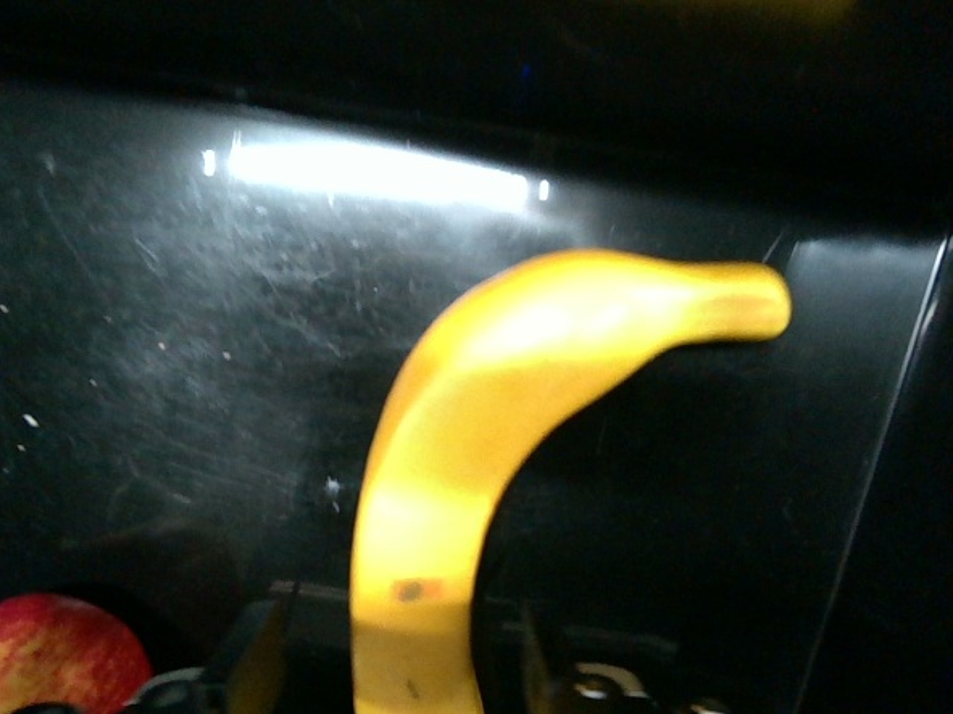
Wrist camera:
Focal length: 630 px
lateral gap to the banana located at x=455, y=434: Right by 1.3cm
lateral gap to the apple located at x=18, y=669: Left by 9.6cm
